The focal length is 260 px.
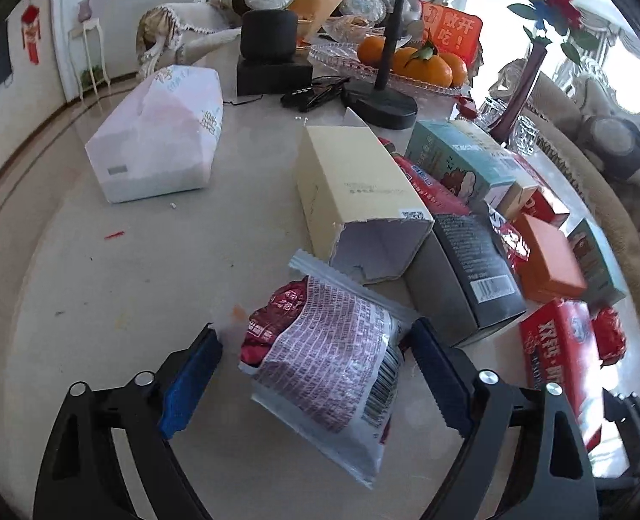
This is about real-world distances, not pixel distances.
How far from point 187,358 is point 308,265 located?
0.198 feet

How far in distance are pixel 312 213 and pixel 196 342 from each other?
3.53 inches

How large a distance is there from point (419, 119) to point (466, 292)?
0.294 metres

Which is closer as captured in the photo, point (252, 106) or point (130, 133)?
point (130, 133)

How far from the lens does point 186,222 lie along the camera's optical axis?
0.495 feet

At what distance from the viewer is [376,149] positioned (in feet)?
0.462

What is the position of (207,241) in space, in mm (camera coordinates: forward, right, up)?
(145, -67, 11)

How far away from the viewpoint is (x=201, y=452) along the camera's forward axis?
81mm

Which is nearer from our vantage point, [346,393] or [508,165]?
[346,393]

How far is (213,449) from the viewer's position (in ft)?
0.273

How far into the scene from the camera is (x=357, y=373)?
7.8 centimetres

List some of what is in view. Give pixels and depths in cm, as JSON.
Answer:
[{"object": "fruit dish", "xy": [364, 68], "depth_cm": 29.8}, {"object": "torn cream box", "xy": [359, 194], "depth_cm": 11.4}, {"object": "tissue pack", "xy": [158, 135], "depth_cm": 12.9}, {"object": "crumpled snack bag", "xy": [329, 356], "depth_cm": 8.0}, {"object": "pale round table", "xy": [116, 322], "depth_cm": 10.6}]

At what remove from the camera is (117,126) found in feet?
0.377

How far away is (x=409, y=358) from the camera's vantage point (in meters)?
0.119

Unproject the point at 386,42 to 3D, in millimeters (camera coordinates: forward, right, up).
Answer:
(233, 83, 267)

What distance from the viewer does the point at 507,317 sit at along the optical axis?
9.3 centimetres

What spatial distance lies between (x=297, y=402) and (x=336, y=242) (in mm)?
67

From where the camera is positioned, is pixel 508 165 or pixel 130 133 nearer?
pixel 130 133
